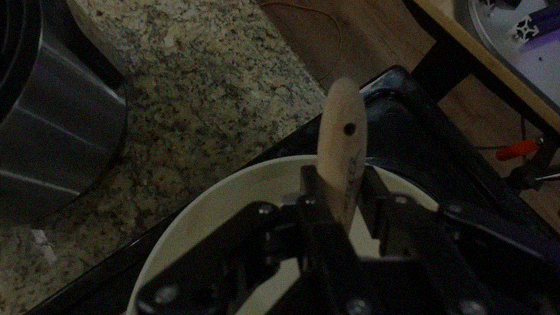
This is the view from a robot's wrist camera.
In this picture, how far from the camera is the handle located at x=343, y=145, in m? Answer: approximately 0.144 meters
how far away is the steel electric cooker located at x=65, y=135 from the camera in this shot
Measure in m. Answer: approximately 0.270 meters
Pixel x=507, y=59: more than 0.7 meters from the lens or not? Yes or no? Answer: no
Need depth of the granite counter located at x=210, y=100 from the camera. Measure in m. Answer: approximately 0.407 meters
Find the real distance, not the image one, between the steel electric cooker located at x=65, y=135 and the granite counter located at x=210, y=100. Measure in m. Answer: approximately 0.173 meters
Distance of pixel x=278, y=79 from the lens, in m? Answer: approximately 0.416 meters
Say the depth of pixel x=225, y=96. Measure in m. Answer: approximately 0.409 meters
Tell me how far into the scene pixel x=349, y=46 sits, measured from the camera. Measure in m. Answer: approximately 1.398 meters
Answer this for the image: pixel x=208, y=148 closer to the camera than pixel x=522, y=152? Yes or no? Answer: yes
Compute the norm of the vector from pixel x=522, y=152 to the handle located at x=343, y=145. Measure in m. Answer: approximately 0.496 meters
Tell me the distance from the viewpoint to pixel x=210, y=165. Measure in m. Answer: approximately 0.387 meters
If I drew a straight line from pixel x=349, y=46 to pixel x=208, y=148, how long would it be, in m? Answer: approximately 1.177 meters
